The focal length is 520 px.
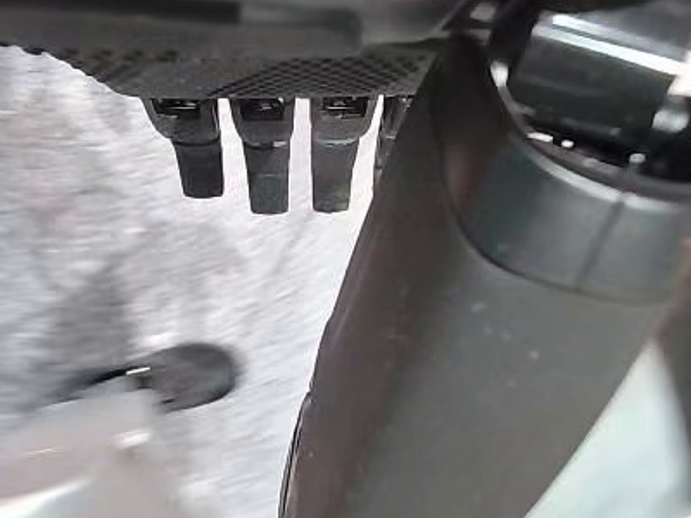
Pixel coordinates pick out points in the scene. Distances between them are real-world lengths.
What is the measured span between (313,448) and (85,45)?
6.5cm

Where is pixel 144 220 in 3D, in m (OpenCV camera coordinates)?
(-0.230, -0.045, 0.582)

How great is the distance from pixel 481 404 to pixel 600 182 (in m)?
0.029

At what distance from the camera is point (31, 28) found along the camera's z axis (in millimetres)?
54

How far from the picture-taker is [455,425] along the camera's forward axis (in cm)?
6.5

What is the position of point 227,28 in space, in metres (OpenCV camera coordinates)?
(-0.013, -0.025, 0.054)

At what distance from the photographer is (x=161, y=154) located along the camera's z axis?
0.601 metres

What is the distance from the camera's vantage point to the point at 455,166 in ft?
0.181

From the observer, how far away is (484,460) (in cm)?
6.8

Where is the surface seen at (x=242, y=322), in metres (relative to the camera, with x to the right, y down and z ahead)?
(-0.121, 0.074, 0.608)

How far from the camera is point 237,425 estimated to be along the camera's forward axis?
588mm

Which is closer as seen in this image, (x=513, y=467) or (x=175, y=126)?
(x=513, y=467)

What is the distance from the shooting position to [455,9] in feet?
0.178

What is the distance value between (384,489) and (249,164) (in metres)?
0.122

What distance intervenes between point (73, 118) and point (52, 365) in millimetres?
274

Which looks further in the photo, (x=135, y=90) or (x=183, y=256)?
(x=183, y=256)

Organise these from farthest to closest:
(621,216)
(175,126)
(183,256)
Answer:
(183,256)
(175,126)
(621,216)

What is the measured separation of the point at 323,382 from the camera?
8.0 centimetres

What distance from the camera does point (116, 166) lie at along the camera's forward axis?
0.579 m

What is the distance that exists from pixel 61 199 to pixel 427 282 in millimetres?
593

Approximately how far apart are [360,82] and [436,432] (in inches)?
2.17

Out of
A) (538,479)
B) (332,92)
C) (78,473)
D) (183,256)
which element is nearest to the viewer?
(538,479)

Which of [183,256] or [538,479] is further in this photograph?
[183,256]
